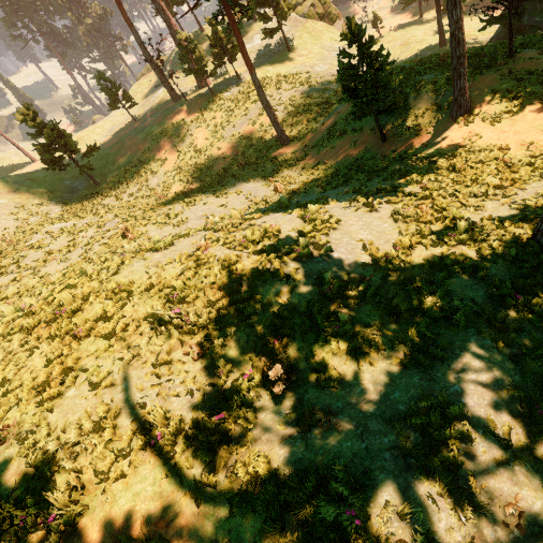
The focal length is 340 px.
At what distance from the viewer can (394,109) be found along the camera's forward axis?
54.3 feet

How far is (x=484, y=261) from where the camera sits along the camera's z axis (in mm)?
7776

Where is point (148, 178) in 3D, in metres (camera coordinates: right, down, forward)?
(-11.59, -8.94, 33.19)

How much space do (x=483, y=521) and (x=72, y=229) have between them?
82.5 feet

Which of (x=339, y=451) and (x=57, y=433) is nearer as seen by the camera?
(x=339, y=451)

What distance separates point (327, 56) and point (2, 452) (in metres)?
42.9

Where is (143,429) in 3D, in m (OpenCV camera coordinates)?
(-2.01, 2.49, 5.78)

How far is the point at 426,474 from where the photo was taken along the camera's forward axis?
4.52 metres

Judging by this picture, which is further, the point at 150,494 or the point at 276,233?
the point at 276,233

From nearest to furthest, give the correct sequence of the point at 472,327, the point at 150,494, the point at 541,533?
the point at 541,533
the point at 150,494
the point at 472,327

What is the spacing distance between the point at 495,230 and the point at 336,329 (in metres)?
5.49

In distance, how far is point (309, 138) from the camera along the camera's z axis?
26599 mm

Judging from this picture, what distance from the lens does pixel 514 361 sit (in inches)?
233

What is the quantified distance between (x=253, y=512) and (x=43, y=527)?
121 inches

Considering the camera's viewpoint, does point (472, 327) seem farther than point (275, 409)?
Yes

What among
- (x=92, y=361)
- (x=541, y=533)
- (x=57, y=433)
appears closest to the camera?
(x=541, y=533)

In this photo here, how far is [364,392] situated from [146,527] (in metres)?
3.52

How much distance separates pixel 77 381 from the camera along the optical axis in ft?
22.6

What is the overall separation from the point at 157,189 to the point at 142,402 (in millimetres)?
27733

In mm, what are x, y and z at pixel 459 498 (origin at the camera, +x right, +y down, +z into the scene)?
(2385, 2846, 4342)

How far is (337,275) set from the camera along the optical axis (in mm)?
8065

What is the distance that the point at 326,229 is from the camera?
376 inches

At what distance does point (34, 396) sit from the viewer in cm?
682
